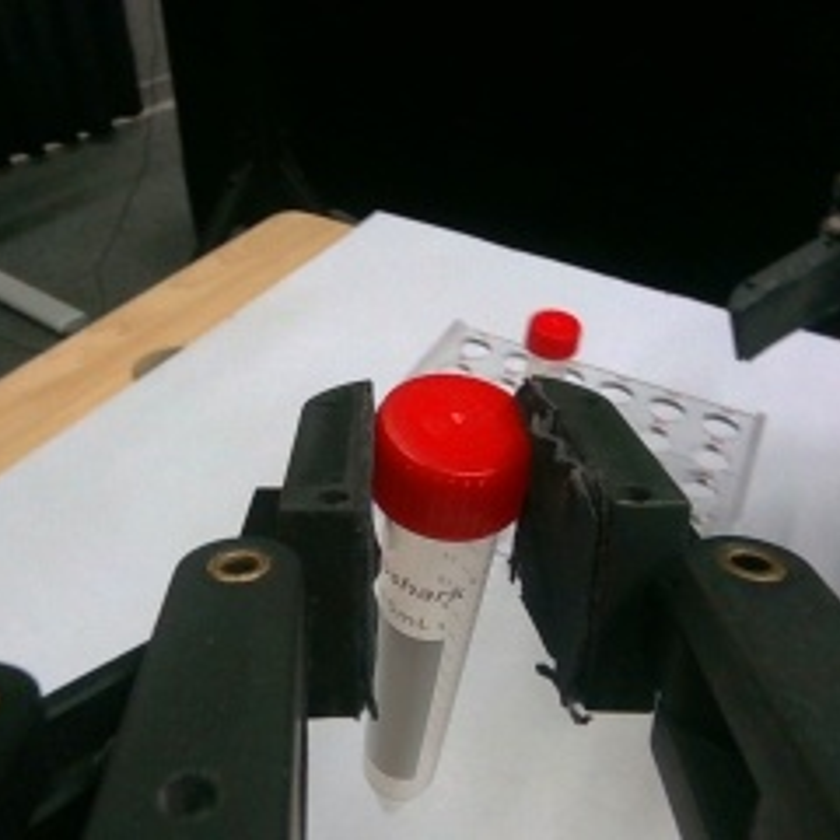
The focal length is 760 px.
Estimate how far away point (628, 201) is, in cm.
104.8
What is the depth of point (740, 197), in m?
0.937
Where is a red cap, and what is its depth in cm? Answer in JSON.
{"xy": [453, 449], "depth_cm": 8.9}
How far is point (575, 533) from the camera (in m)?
0.080
